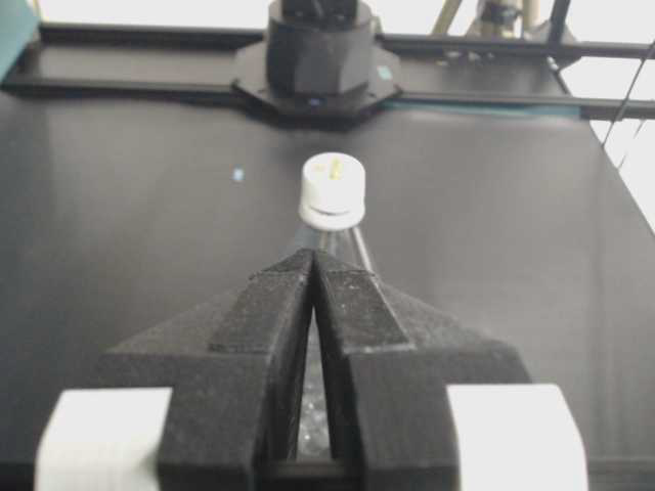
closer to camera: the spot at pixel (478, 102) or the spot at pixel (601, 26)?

The spot at pixel (478, 102)

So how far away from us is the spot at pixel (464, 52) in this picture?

About 30.4 inches

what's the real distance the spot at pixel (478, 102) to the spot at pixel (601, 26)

About 10.2 inches

